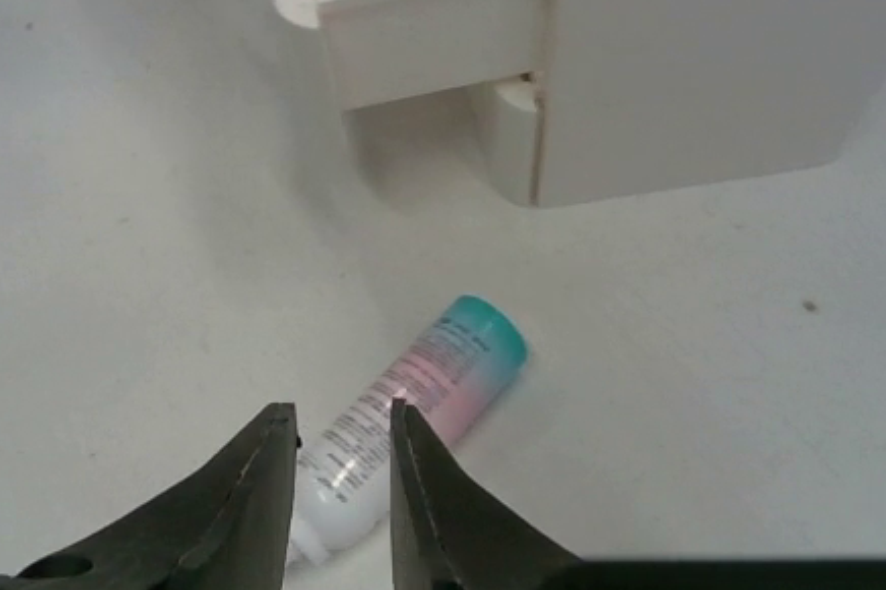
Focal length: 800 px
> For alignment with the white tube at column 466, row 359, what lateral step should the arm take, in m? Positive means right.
0.046
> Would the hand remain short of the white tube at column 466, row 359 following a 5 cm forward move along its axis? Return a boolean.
True
